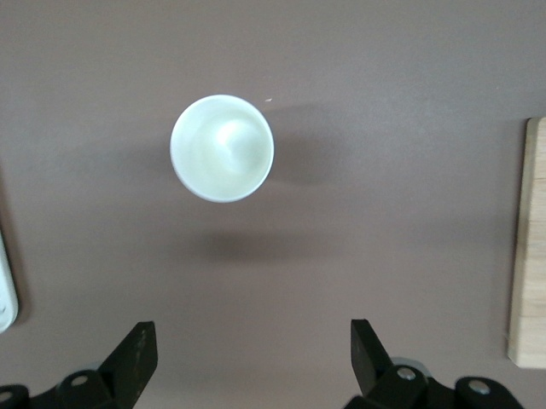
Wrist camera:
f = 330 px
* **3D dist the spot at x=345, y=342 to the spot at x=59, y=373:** 13.5 inches
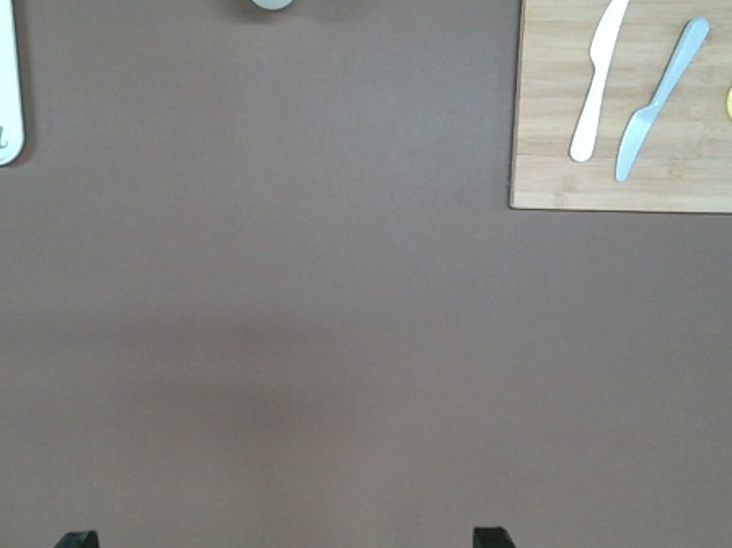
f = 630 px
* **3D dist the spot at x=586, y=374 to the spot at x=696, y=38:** 14.3 inches
